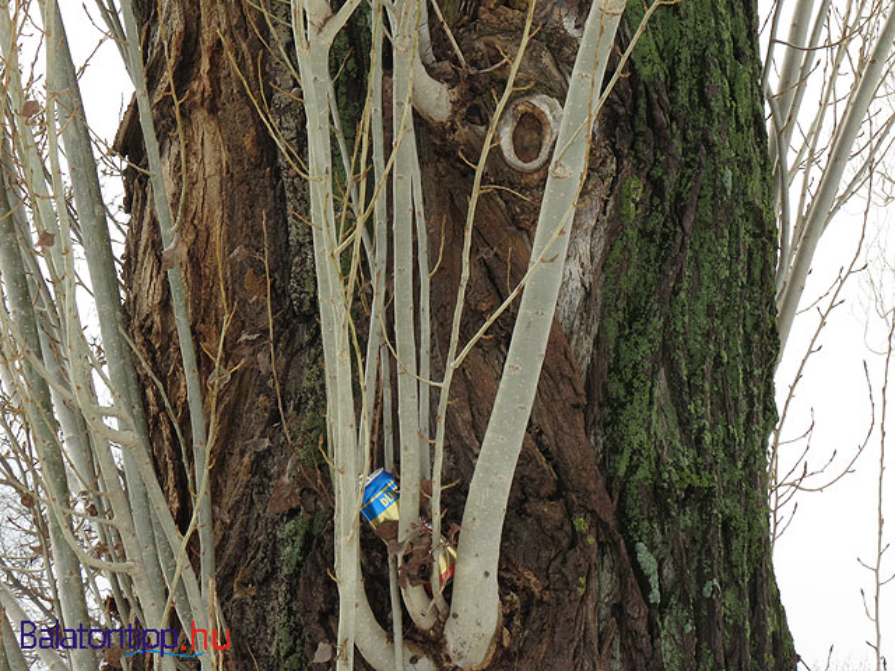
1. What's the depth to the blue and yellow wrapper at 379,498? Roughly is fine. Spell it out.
one hundred fifty-eight centimetres
